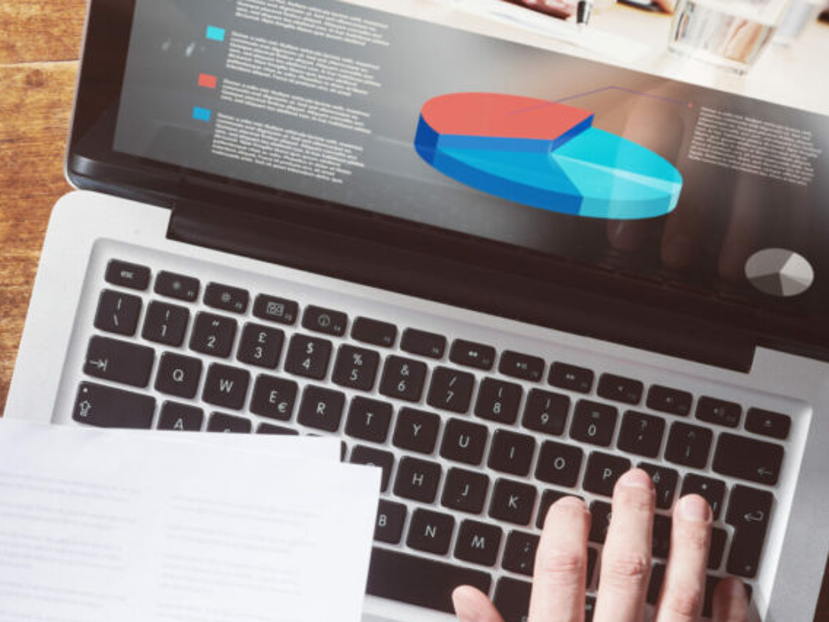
What's the camera depth reading for the laptop keyboard?
(A) 57 centimeters
(B) 98 centimeters
(C) 168 centimeters
(D) 290 centimeters
A

If you stretched a string from the laptop keyboard at pixel (429, 425) straight to pixel (712, 336), how long would it be?
(A) 36 centimeters
(B) 20 centimeters
(C) 6 centimeters
(D) 11 centimeters
D

Less than 72 centimeters between the lens and pixel (712, 336)?
(A) No
(B) Yes
B

Tell me the distance between the camera and pixel (596, 285).
(A) 56 centimeters
(B) 240 centimeters
(C) 116 centimeters
A

Compute the depth of pixel (197, 2) in camera coordinates.
(A) 99 centimeters
(B) 55 centimeters
(C) 178 centimeters
(D) 323 centimeters
B

How far off is pixel (356, 333) from whoever took this picture?
(A) 57 centimeters
(B) 15 centimeters
(C) 29 centimeters
(D) 8 centimeters
A

distance pixel (197, 2) and pixel (596, 285)
(A) 18 centimeters
(B) 30 centimeters
(C) 11 centimeters
(D) 50 centimeters
A

